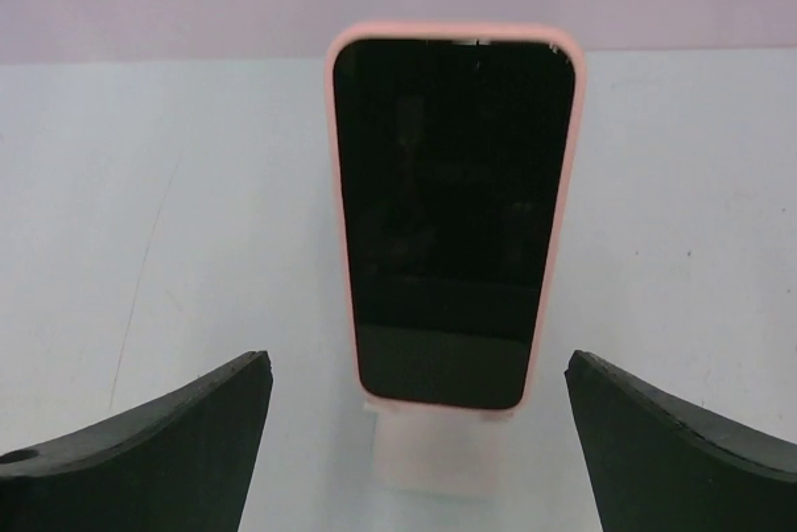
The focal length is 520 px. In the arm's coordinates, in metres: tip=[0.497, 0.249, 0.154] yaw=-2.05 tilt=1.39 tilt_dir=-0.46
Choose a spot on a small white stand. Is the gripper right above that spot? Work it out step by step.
Small white stand: pixel (441, 449)
Going straight down, the gripper lands at: (445, 460)
Gap right in the image ≈ -0.003 m
Gap up in the image ≈ 0.005 m
Image right, in the arm's axes = (cos(yaw), sin(yaw)) = (cos(-2.05), sin(-2.05)) = (-0.461, -0.887)
Image up, in the arm's axes = (-sin(yaw), cos(yaw)) = (0.887, -0.461)
Move = gap right × image right + gap up × image up = -0.003 × (-0.461, -0.887) + 0.005 × (0.887, -0.461) = (0.006, 0.000) m
New position = tip + move = (0.497, 0.249) + (0.006, 0.000) = (0.503, 0.249) m
Length of the move = √(0.006² + 0.000²) = 0.006 m
Lined up (within 0.02 m)? 0.006 < 0.02, so yes
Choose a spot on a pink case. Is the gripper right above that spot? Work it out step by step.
Pink case: pixel (450, 211)
Going straight down, the gripper lands at: (445, 460)
Gap right in the image ≈ 0.010 m
Gap up in the image ≈ 0.054 m
Image right, in the arm's axes = (cos(yaw), sin(yaw)) = (cos(-2.05), sin(-2.05)) = (-0.461, -0.887)
Image up, in the arm's axes = (-sin(yaw), cos(yaw)) = (0.887, -0.461)
Move = gap right × image right + gap up × image up = 0.010 × (-0.461, -0.887) + 0.054 × (0.887, -0.461) = (0.043, -0.034) m
New position = tip + move = (0.497, 0.249) + (0.043, -0.034) = (0.540, 0.215) m
Length of the move = √(0.043² + (-0.034)²) = 0.055 m
Lined up (within 0.02 m)? 0.055 ≥ 0.02, so no
